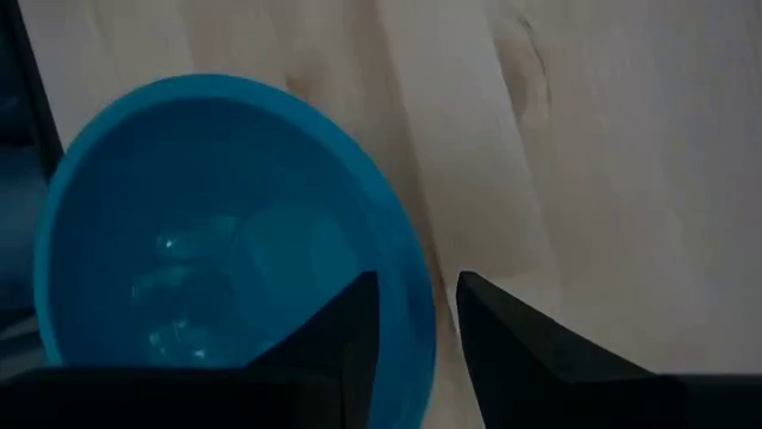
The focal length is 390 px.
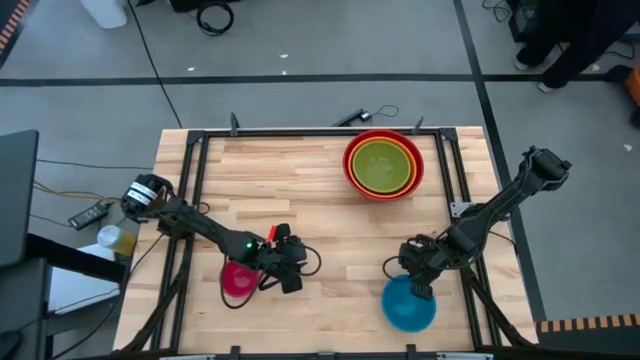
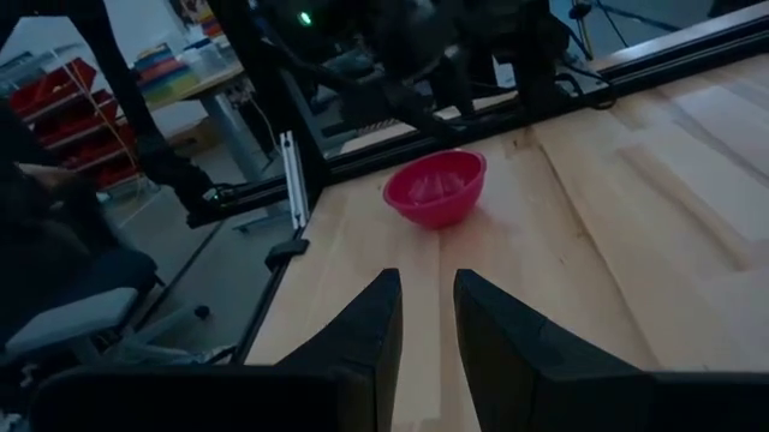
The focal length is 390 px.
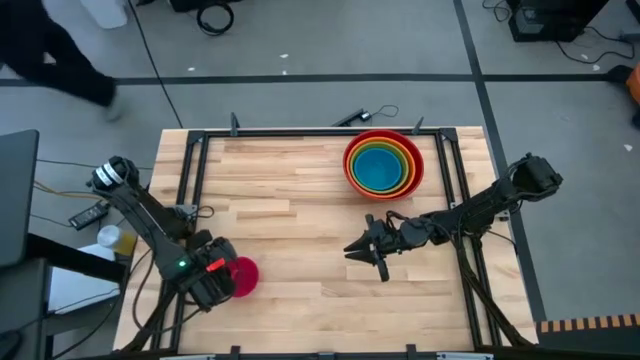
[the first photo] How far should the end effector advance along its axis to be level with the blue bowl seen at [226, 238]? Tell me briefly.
6.5 centimetres ahead.
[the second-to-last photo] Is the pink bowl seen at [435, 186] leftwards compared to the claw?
No.
